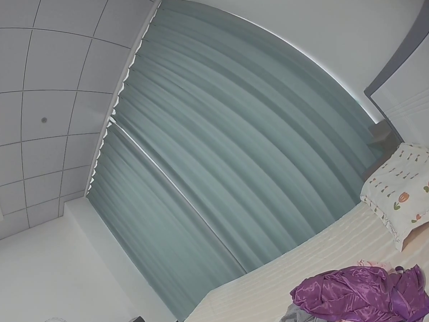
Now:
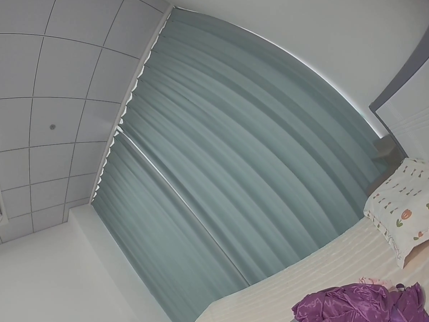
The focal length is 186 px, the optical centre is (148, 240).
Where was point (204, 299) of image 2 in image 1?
[202, 288]
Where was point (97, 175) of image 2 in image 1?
[91, 167]
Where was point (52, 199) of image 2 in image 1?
[46, 194]
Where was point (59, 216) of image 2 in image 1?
[54, 210]
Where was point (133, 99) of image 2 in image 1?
[125, 89]
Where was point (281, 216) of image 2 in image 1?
[277, 203]
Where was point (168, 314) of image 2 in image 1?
[166, 304]
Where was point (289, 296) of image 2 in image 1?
[286, 282]
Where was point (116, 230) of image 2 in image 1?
[112, 222]
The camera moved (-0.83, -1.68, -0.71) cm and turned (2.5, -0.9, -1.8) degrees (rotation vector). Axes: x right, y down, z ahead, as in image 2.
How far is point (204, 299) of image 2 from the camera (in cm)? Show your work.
In image 1: (202, 288)
Lens distortion: small
Without the rotation = (202, 288) rotated by (-2.5, 0.9, 1.8) degrees = (204, 299)
Disparity in x = 204 - 204 = 0 px, too small to triangulate
Depth ≈ 229.4 cm
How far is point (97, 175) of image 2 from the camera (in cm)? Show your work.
In image 1: (91, 167)
Lens distortion: too large to triangulate
Depth ≈ 301.4 cm
